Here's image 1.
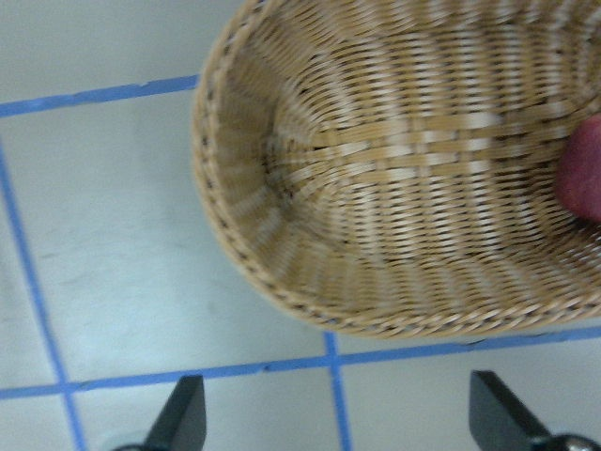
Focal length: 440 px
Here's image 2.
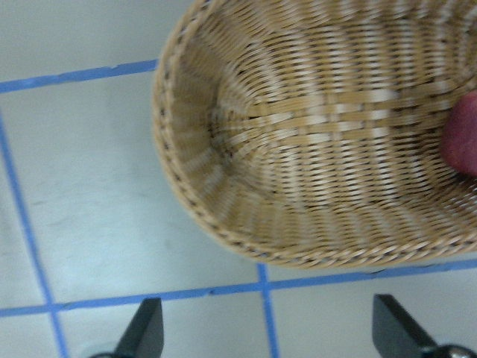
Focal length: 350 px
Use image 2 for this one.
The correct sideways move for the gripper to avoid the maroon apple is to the left.
